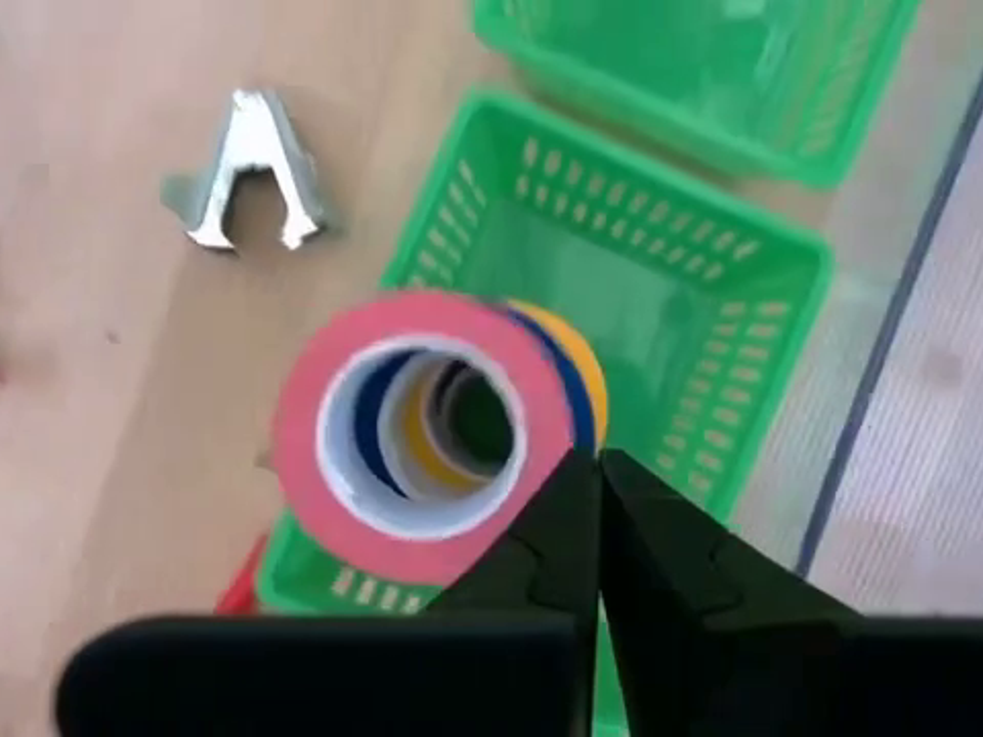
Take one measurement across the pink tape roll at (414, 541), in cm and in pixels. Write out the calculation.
Actual size: about 5.9 cm
Edges: (323, 547), (501, 314)
Apparent size = sqrt((501 - 323)^2 + (547 - 314)^2) = 293 px
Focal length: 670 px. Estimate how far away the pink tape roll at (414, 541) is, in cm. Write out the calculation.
Distance from the camera = focal length * actual size / apparent size = 670 * 5.9 / 293 = 13.5 cm
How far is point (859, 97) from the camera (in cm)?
18.6
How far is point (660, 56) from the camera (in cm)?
23.4
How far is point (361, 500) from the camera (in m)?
0.136
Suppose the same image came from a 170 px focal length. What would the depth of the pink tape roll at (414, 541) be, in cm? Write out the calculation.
Distance from the camera = focal length * actual size / apparent size = 170 * 5.9 / 293 = 3.4 cm
